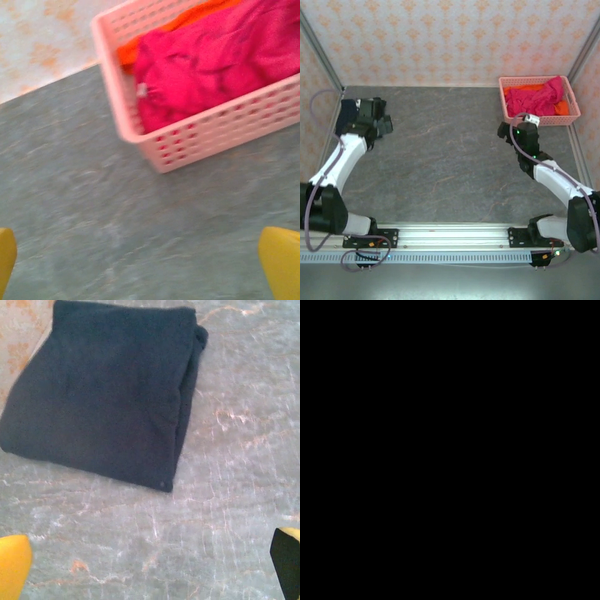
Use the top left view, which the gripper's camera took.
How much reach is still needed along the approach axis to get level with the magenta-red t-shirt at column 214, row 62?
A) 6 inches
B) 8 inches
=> B)
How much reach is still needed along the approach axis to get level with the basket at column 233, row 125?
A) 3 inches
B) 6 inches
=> B)
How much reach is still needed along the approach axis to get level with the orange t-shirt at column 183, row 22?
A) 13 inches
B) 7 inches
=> A)
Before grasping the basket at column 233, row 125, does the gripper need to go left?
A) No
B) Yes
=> A)
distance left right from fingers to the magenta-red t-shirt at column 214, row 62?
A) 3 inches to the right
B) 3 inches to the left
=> A)
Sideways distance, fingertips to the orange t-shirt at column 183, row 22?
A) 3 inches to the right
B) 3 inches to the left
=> A)
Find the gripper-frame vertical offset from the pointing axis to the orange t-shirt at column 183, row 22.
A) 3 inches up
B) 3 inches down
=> A)
